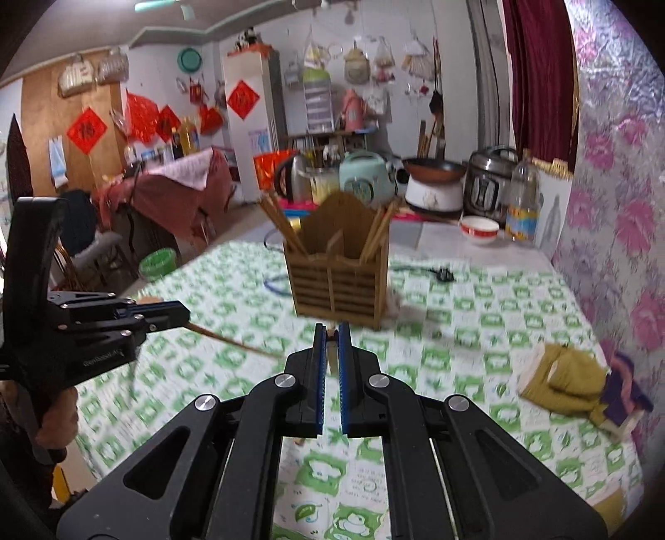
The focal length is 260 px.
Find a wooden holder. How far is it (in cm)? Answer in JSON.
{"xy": [339, 274], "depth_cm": 36.3}
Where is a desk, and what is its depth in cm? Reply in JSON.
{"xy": [499, 316], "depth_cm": 36.7}
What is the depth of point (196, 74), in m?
2.095
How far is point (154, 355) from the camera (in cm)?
32.5
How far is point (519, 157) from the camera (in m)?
0.677
